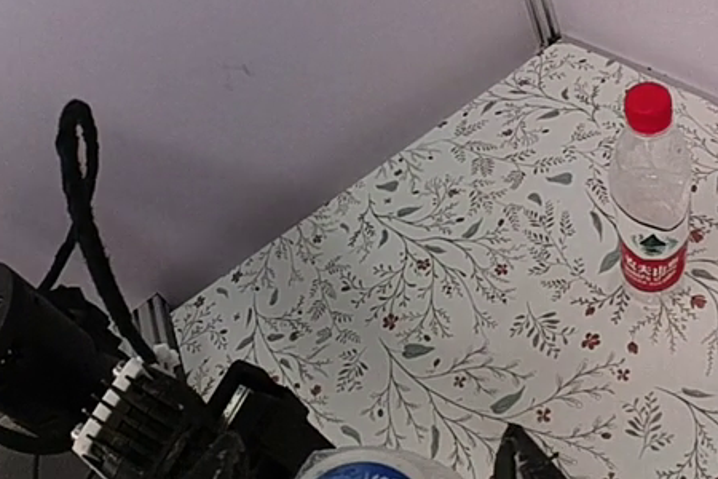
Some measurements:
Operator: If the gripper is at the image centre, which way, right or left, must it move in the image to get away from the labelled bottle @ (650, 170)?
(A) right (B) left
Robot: (B) left
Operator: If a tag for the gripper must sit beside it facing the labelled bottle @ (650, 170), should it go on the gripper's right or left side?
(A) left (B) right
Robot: (B) right
